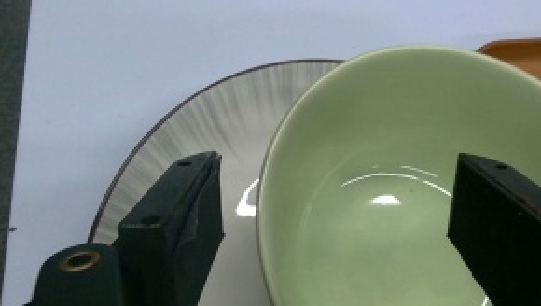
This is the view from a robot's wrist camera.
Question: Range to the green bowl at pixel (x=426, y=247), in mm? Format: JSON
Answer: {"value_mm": 170}

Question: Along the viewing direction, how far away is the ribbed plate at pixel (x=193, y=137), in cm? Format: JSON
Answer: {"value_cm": 16.7}

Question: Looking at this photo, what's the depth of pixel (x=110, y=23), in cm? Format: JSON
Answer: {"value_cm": 21.4}

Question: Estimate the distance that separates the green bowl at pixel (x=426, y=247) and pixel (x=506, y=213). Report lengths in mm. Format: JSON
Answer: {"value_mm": 99}

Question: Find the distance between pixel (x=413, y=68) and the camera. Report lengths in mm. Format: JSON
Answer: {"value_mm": 139}

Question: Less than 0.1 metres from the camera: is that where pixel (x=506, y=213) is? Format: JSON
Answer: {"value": true}

